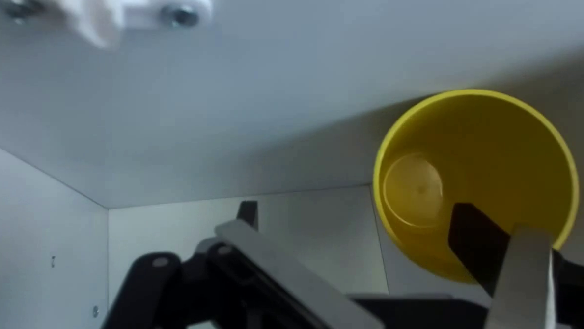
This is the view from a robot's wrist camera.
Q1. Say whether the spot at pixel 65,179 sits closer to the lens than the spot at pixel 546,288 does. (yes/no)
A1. no

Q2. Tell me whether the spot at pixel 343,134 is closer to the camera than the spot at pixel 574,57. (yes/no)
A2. no

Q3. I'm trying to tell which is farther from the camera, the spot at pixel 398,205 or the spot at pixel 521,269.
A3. spot at pixel 398,205

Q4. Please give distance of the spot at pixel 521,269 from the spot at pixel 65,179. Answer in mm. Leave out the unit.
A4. 219

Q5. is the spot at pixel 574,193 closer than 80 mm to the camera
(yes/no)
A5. no

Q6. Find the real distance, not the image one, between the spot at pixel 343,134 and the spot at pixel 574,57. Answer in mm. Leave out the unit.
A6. 97

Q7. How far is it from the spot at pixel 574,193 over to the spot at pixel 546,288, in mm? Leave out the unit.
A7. 74

